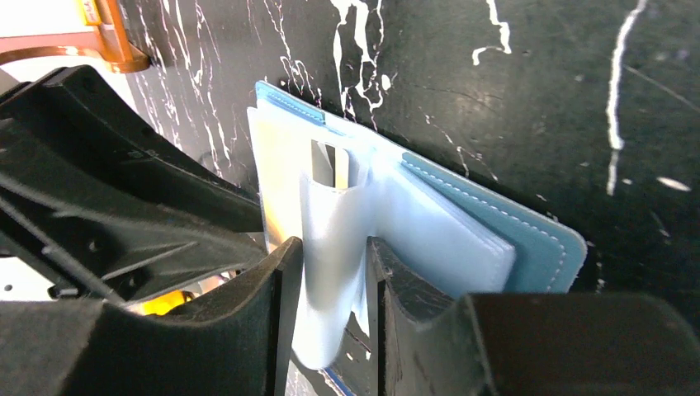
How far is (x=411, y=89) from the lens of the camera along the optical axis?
4.34 inches

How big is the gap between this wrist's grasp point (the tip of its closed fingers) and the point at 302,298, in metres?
0.028

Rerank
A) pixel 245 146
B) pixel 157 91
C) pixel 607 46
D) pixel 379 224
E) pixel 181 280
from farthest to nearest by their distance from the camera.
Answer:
1. pixel 157 91
2. pixel 245 146
3. pixel 181 280
4. pixel 379 224
5. pixel 607 46

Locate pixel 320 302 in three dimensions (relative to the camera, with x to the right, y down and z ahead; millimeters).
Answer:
(-13, 42, 150)

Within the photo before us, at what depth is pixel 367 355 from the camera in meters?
0.207

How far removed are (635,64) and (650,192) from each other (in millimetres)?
25

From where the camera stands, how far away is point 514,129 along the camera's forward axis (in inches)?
3.49

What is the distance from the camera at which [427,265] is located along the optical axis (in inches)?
4.85

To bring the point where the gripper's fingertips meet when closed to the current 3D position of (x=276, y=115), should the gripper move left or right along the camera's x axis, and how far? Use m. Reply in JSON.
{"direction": "left", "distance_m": 0.027}

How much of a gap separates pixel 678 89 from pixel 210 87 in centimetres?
26.0

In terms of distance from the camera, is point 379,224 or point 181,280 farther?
point 181,280

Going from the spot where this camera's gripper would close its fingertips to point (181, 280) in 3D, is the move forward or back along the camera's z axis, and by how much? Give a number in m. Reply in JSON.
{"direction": "forward", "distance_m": 0.028}

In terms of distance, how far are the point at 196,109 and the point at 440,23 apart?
0.264m

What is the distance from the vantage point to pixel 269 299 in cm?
9.4

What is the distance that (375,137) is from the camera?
0.129 meters

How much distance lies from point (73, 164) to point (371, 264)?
0.130 metres

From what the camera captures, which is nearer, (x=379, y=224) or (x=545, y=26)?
(x=545, y=26)

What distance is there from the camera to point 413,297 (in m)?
0.082

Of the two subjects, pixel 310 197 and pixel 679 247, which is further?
pixel 310 197

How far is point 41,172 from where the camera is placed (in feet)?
0.452

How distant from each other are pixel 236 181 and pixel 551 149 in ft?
0.804

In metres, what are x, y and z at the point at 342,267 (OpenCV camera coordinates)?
(-0.003, 0.026, 0.140)

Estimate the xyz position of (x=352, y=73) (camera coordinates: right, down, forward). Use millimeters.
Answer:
(1, -46, 130)

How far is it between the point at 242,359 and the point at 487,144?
7.9cm

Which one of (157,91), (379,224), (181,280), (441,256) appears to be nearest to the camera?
(441,256)

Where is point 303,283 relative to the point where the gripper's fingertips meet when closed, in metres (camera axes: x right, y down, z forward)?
(-0.012, 0.017, 0.003)

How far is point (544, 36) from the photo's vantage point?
76 millimetres
